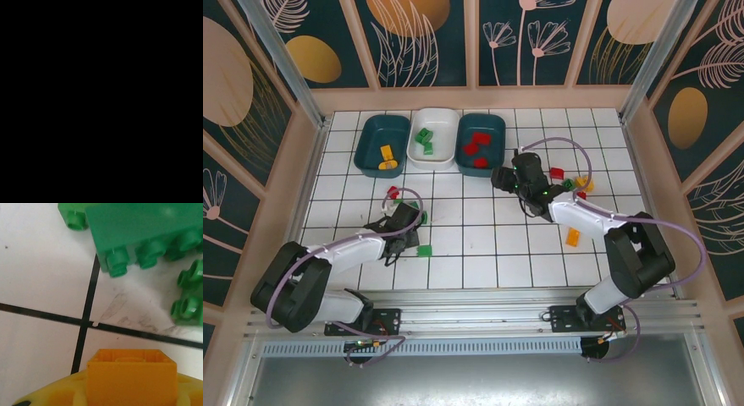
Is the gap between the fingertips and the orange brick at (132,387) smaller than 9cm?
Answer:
Yes
